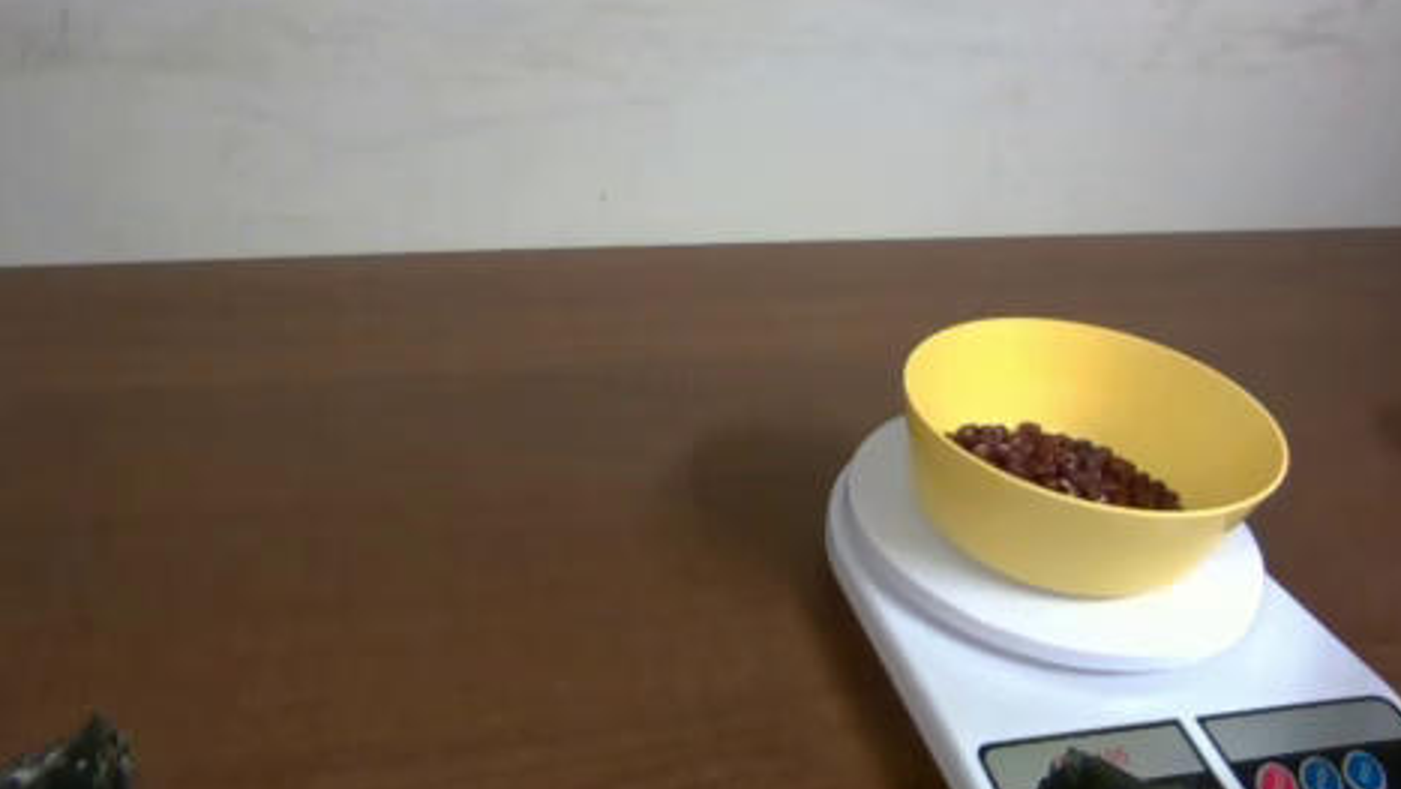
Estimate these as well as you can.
Sweeping sideways from the photo's centre, which direction gets you to the scale at (1186, 679) before you hit the edge, right or left? -> right
For someone behind the camera facing the same way, is the scale at (1186, 679) on their left-hand side? -> no
